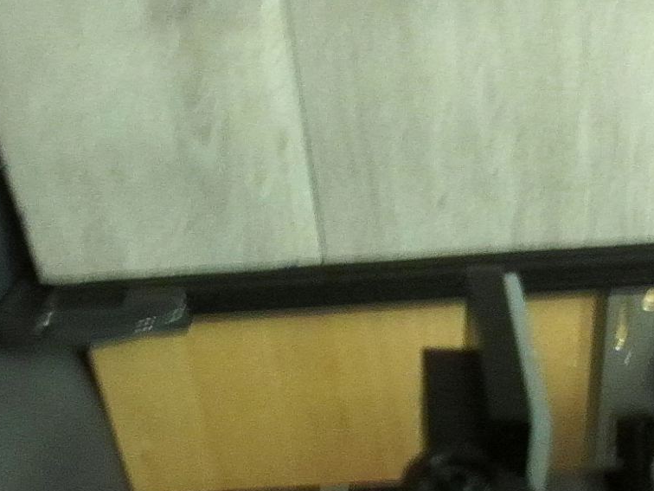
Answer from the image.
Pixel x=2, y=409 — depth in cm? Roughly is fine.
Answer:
Estimated at 48cm.
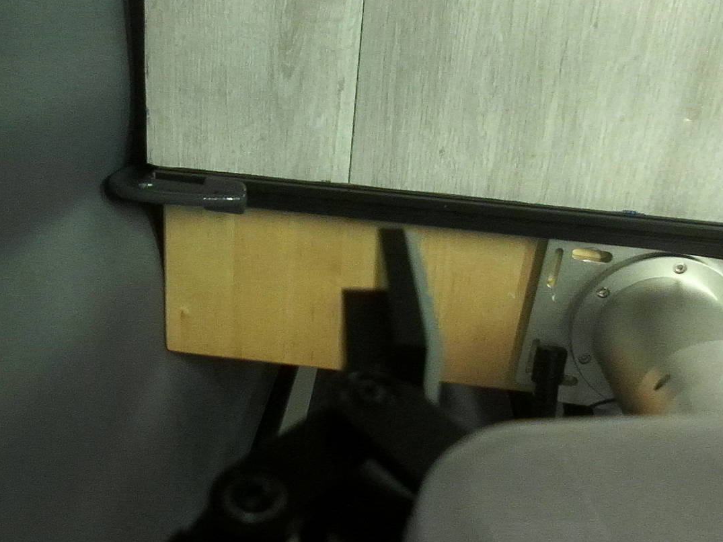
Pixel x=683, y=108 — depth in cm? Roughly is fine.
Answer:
Estimated at 51cm.
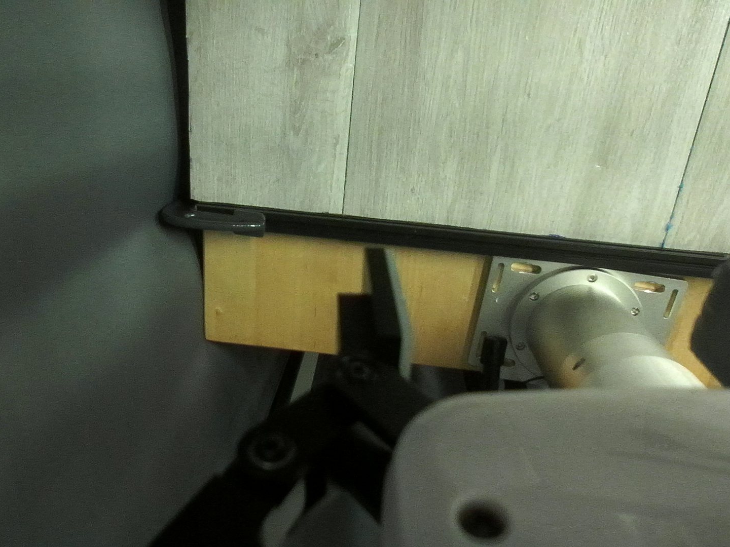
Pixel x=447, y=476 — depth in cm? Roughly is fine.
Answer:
Estimated at 7cm.
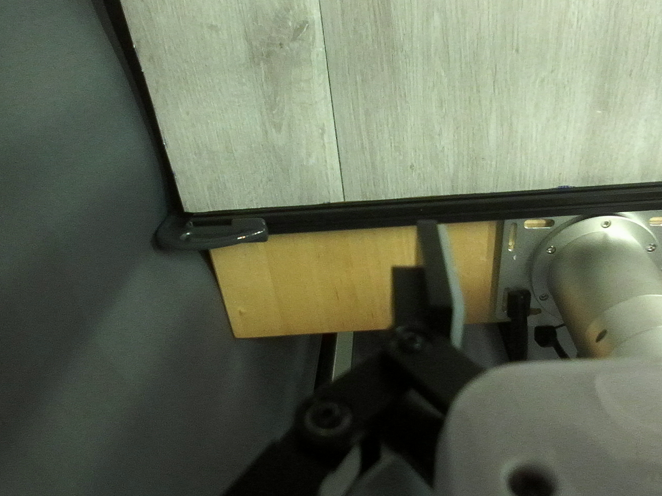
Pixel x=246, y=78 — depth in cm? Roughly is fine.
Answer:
Estimated at 45cm.
